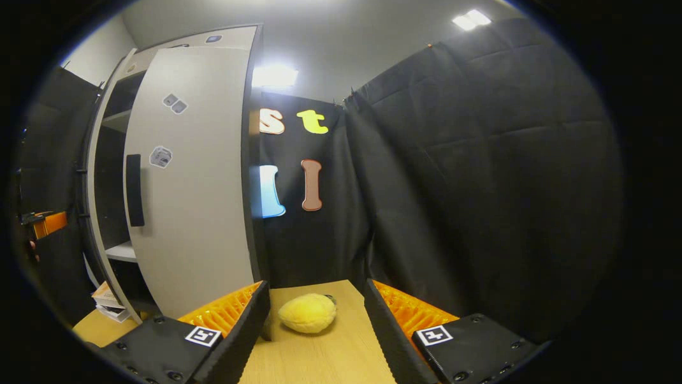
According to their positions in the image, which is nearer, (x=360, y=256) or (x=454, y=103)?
(x=454, y=103)

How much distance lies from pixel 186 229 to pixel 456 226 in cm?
88.1

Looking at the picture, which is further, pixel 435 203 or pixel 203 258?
pixel 435 203

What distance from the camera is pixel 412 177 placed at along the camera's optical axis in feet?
3.00

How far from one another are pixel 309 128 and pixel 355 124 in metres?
0.30

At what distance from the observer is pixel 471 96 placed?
582 millimetres

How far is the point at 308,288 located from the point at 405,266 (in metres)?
0.48

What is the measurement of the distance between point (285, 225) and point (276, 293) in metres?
0.37

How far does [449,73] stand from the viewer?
63.2 centimetres

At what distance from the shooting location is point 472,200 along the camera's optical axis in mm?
661

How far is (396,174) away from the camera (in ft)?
3.27

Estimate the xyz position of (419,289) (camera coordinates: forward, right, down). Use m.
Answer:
(0.841, 0.405, 0.534)

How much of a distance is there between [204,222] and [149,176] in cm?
14.2

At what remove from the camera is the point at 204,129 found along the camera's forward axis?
0.959 feet

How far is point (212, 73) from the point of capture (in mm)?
282

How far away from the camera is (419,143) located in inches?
33.44

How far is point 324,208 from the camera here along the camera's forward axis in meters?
1.10

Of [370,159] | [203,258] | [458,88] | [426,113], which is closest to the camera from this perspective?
[203,258]

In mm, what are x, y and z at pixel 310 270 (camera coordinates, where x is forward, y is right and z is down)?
(1008, -158, 482)

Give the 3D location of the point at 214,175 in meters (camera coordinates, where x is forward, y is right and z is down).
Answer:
(0.313, -0.227, -0.037)

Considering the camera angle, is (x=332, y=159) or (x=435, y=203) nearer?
(x=435, y=203)

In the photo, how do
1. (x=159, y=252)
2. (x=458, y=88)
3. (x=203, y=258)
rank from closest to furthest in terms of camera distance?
1. (x=159, y=252)
2. (x=203, y=258)
3. (x=458, y=88)

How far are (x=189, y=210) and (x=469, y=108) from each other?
930 millimetres
